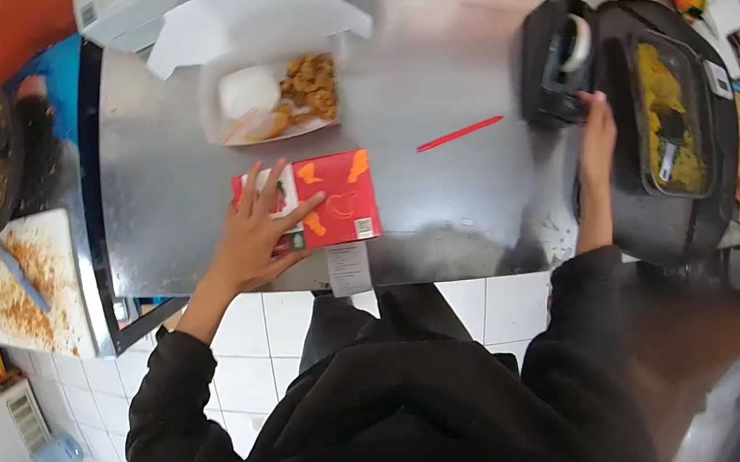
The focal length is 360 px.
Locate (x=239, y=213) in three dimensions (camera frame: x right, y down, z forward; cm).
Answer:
(-16.2, -2.3, 42.6)

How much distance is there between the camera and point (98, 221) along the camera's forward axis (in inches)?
19.55

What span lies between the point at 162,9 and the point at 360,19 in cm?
26.8

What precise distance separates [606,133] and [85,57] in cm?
86.5

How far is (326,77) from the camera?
0.452m

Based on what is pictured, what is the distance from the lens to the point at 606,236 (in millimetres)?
363

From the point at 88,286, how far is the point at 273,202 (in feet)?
1.410

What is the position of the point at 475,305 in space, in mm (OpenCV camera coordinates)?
(428, 298, 1377)

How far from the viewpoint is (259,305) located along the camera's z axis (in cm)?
137.1

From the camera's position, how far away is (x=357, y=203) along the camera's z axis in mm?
438

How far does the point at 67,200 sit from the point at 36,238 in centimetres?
12.4

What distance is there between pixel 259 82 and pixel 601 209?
0.462 meters

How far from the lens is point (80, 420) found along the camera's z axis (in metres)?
1.484

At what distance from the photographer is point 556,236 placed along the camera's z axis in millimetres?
532

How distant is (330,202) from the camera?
0.435 m

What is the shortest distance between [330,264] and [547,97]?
0.395 meters

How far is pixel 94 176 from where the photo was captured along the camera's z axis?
48.4 centimetres

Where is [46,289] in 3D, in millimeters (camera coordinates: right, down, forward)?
(-649, 111, 490)
